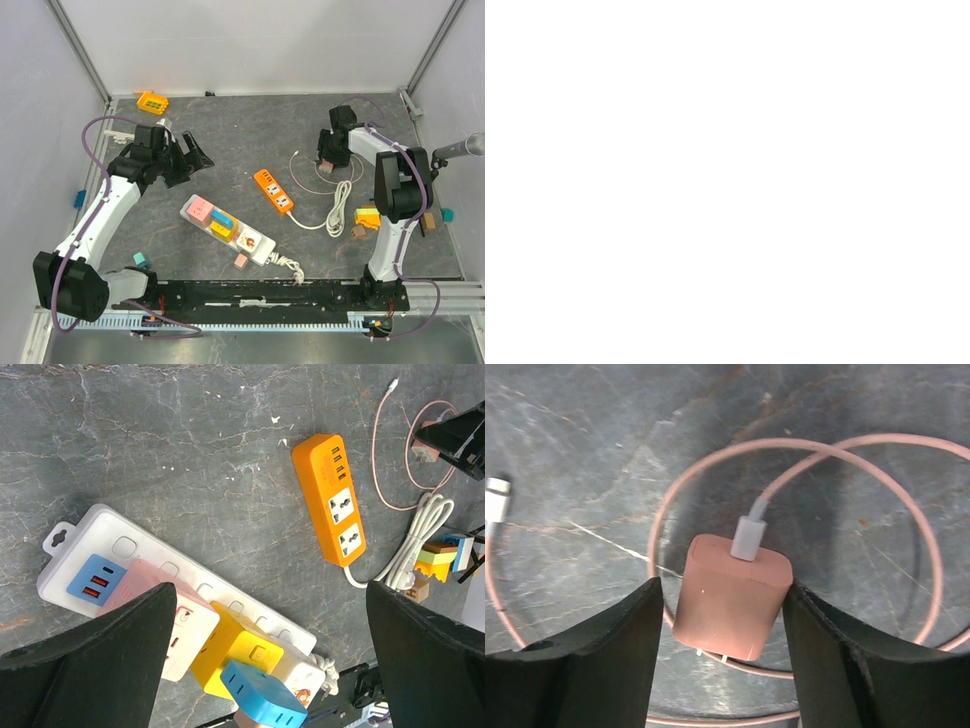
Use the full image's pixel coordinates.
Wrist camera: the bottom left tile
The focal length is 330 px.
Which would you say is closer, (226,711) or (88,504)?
(88,504)

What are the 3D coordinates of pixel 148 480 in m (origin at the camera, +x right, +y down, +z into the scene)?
(-0.078, -0.055, 0.286)

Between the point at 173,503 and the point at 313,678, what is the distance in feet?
0.735

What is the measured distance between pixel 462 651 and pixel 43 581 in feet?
0.837

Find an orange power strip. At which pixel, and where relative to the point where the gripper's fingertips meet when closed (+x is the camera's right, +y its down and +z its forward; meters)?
(330, 500), offset (0.086, -0.069, 0.209)

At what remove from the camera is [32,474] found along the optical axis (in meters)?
0.245

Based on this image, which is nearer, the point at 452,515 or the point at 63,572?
the point at 63,572

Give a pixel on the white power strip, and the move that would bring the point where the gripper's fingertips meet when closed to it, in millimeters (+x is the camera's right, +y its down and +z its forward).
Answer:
(122, 546), offset (-103, -19, 110)

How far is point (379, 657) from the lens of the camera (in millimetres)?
124

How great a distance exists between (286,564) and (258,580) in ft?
0.139

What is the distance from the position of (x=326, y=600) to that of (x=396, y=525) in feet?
0.548

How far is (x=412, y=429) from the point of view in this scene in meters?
0.448

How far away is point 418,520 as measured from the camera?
485mm

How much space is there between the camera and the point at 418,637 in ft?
0.299

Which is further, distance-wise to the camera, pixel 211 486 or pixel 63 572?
pixel 211 486

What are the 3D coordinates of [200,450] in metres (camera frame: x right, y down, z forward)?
(-0.037, -0.087, 0.301)

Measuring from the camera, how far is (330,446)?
337 mm

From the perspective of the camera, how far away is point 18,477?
242 millimetres

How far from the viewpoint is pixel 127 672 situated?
0.101m
